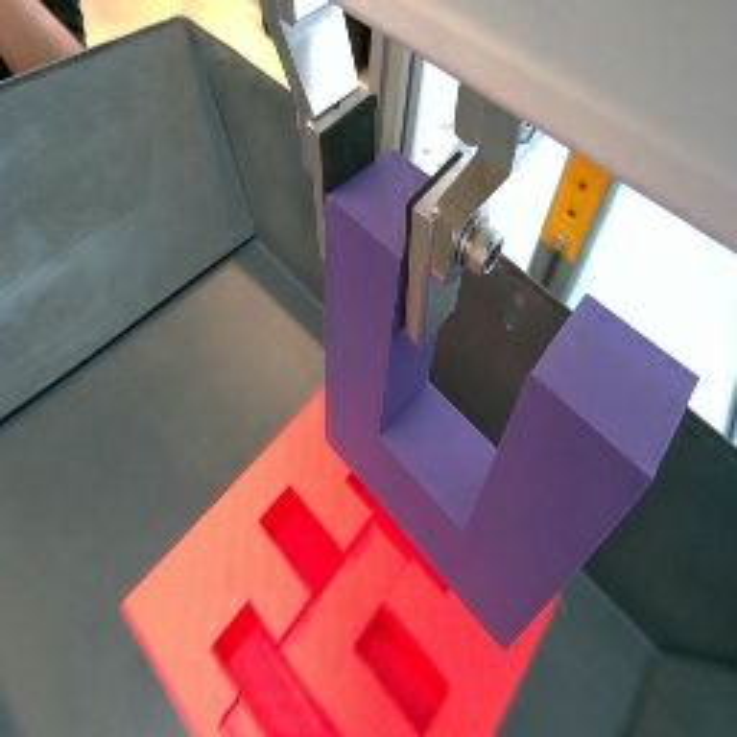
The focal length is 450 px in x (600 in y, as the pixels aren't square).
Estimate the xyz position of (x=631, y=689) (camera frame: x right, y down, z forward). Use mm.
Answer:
(221, 196, 361)

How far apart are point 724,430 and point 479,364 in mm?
185

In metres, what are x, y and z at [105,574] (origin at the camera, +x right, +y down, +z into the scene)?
(-0.215, 0.131, 0.375)

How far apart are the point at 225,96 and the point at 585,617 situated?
560 millimetres

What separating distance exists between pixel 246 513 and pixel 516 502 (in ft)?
0.860

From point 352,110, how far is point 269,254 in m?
0.444

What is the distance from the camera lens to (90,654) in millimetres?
347

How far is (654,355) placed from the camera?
118 mm

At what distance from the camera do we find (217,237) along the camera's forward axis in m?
0.547

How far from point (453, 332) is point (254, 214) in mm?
289

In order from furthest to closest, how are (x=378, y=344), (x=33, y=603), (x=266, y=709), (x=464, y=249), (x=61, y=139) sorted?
(x=61, y=139), (x=33, y=603), (x=266, y=709), (x=378, y=344), (x=464, y=249)

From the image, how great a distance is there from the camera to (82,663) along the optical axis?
344 millimetres

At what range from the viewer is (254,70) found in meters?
0.490

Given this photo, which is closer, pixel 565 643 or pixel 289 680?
pixel 289 680

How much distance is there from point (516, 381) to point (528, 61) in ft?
1.154

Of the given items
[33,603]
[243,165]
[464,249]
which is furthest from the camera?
[243,165]

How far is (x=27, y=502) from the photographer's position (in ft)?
1.307

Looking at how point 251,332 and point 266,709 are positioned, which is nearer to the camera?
point 266,709

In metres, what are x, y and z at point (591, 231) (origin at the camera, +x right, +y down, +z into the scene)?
(0.189, -0.083, 0.364)

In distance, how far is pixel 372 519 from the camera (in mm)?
366

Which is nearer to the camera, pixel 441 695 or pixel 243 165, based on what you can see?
pixel 441 695

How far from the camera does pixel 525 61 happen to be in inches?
2.66

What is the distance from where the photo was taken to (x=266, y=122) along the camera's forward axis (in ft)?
1.649
